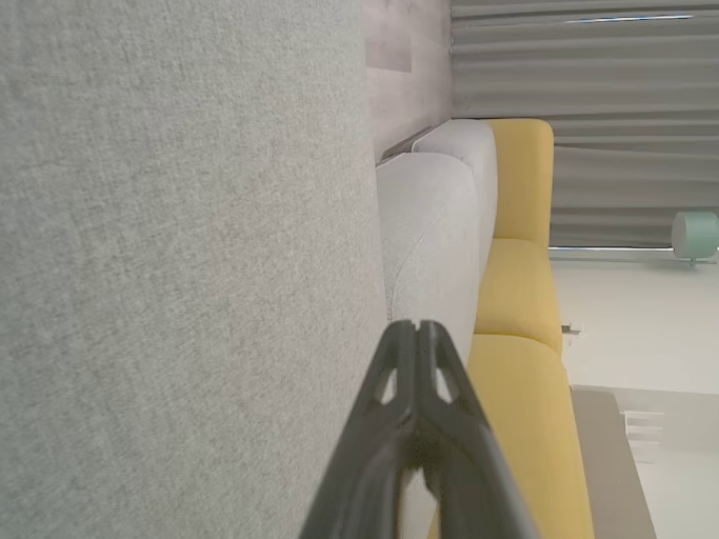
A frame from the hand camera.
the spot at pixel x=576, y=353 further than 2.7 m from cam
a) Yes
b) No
b
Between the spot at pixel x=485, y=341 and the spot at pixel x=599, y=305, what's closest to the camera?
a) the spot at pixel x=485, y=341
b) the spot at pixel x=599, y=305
a
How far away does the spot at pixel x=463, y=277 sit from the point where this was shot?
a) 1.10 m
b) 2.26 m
a
